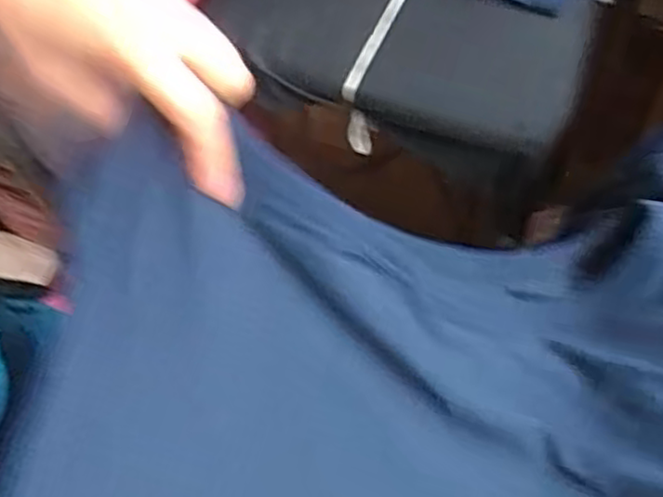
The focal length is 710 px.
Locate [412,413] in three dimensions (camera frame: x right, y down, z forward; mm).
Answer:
(38, 74, 326)

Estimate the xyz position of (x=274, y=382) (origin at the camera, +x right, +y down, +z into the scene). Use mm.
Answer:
(-23, 56, 309)

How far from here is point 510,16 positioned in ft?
2.440

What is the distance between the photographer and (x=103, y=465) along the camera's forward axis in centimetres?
28.5

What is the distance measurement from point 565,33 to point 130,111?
563 mm

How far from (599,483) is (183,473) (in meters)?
0.182

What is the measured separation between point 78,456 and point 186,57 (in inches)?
6.33

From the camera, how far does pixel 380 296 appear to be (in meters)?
0.335

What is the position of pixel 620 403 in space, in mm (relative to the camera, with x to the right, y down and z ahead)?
(138, 73, 335)

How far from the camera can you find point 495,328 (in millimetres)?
363

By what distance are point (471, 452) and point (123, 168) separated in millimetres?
198

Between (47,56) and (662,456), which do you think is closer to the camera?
(47,56)

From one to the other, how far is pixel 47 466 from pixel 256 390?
8.1 centimetres

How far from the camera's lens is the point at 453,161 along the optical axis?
73.5 centimetres

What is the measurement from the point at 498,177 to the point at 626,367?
0.403m

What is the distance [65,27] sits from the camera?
10.90 inches

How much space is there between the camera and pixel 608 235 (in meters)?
0.377

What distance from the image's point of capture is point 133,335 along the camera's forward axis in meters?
0.292

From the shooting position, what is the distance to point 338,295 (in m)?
0.325
